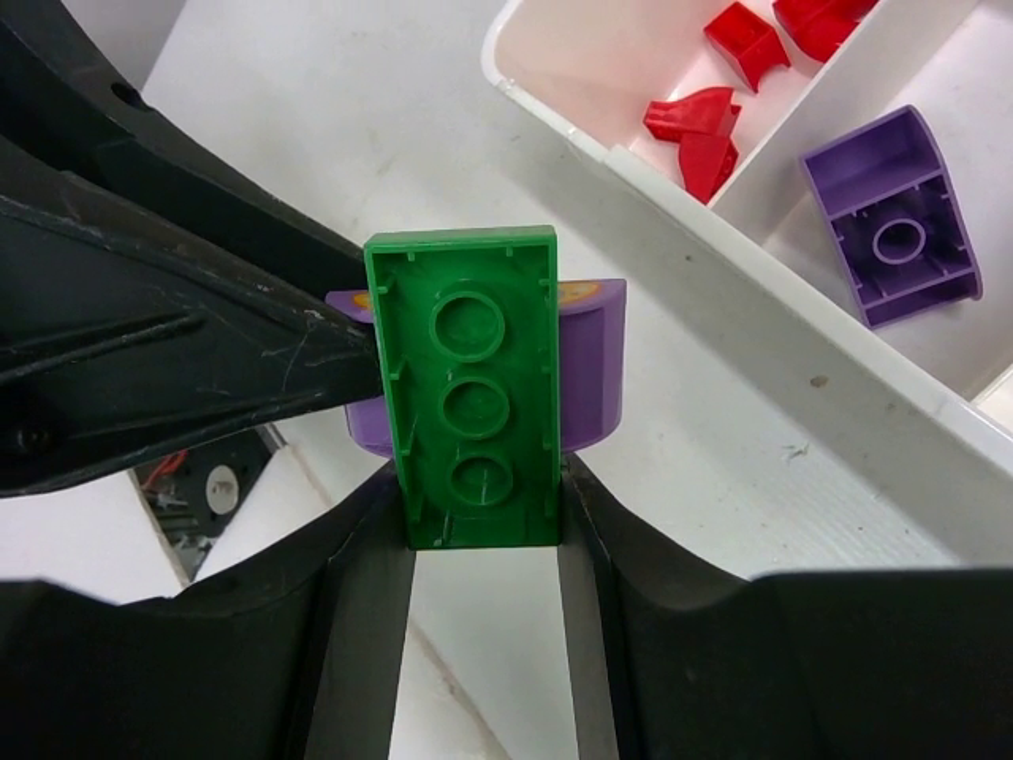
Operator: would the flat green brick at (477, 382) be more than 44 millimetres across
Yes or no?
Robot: No
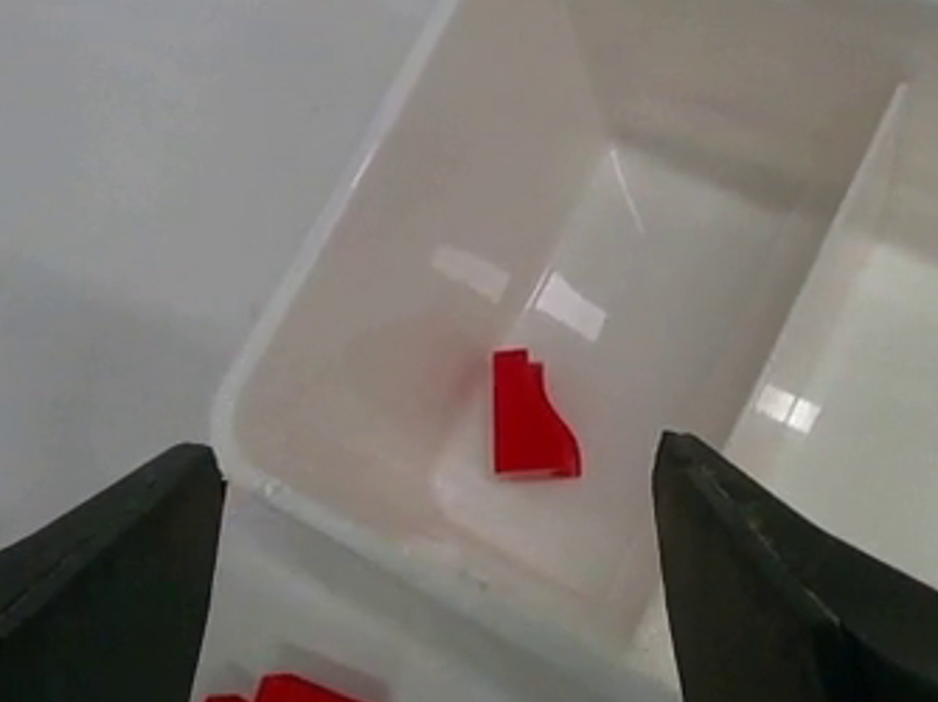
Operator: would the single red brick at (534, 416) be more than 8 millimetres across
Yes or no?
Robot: Yes
